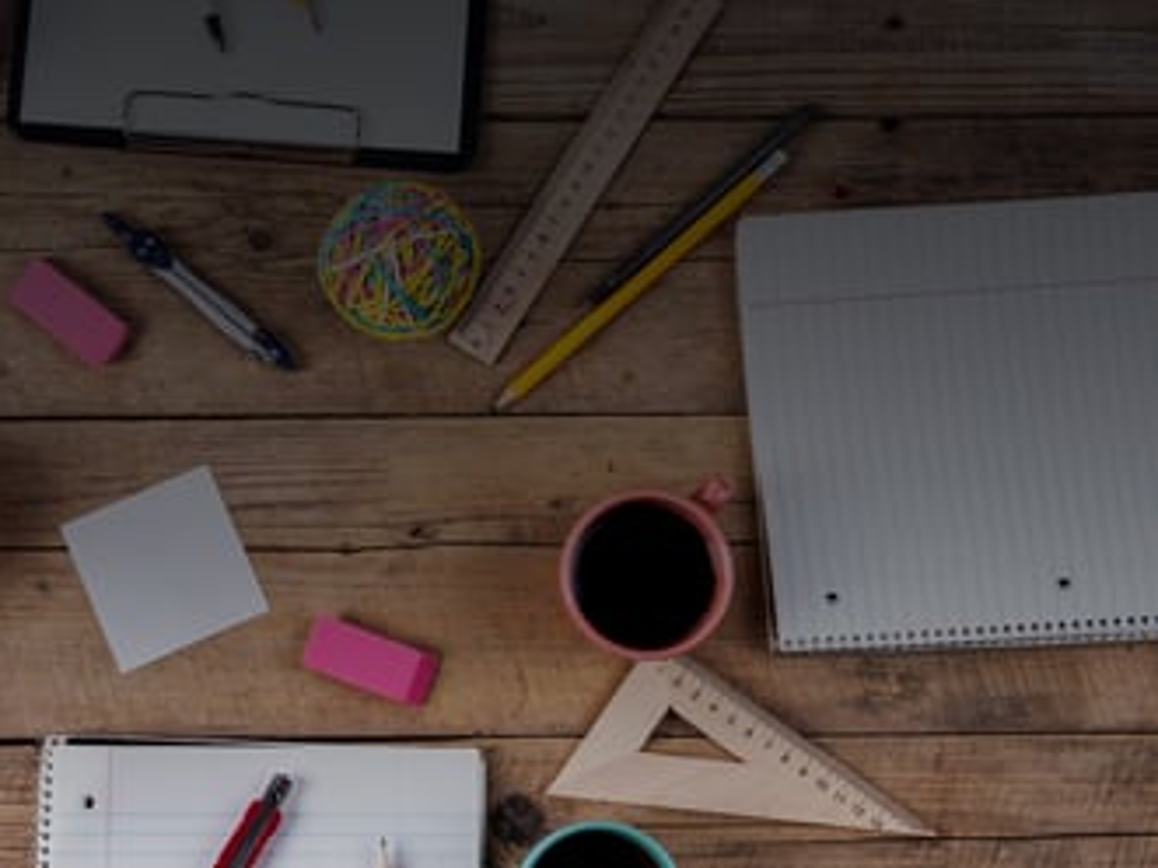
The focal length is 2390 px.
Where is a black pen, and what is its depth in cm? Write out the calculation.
Location: (701, 201)
Opposite edges: (585, 302), (813, 106)
Size in the image = √((813 - 585)² + (302 - 106)²) = 301 px
Real size ≈ 14.6 cm
Distance = focal length × real size / size in the image = 2390 × 14.6 / 301 = 115.9 cm
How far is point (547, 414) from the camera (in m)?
1.16
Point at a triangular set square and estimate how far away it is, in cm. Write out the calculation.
Location: (718, 782)
Opposite edges: (592, 729), (928, 831)
Size in the image = √((928 - 592)² + (831 - 729)²) = 351 px
Real size ≈ 16.6 cm
Distance = focal length × real size / size in the image = 2390 × 16.6 / 351 = 113.0 cm
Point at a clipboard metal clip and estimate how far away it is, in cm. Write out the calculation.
Location: (243, 124)
Opposite edges: (124, 117), (362, 134)
Size in the image = √((362 - 124)² + (134 - 117)²) = 239 px
Real size ≈ 11.5 cm
Distance = focal length × real size / size in the image = 2390 × 11.5 / 239 = 115.0 cm
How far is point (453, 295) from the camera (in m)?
1.15
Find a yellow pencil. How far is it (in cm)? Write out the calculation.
Location: (638, 281)
Opposite edges: (491, 407), (785, 152)
Size in the image = √((785 - 491)² + (407 - 152)²) = 389 px
Real size ≈ 18.8 cm
Distance = focal length × real size / size in the image = 2390 × 18.8 / 389 = 115.5 cm
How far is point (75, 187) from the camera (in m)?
1.17
